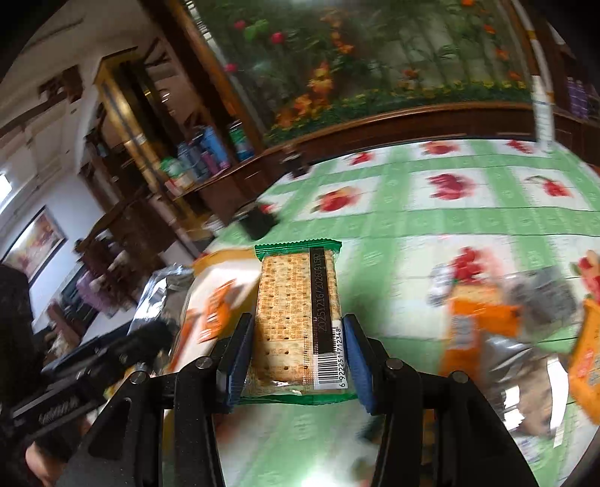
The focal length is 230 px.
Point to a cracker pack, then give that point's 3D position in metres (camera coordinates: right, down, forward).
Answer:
[298,318], at (0.001, 0.031, 0.115)

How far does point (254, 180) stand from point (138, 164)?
1457mm

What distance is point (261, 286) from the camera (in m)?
0.137

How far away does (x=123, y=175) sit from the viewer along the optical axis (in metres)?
2.749

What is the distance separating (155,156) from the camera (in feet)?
5.461

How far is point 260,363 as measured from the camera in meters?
0.100

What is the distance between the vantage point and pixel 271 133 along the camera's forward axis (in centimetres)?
134.5

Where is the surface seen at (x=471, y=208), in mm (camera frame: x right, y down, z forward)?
(237, -68, 240)

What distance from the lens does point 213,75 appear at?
3.507 feet

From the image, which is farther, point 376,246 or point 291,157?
point 291,157

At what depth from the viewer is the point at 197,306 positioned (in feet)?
1.128

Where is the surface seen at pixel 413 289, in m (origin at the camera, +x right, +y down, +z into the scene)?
(0.115, 0.030, 0.205)

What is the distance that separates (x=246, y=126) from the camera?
129.4cm

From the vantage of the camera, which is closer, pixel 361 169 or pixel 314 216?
pixel 314 216

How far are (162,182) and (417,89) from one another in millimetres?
2176

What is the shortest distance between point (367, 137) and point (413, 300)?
3.737ft

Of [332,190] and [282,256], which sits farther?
[332,190]

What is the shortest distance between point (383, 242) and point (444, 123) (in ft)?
3.448
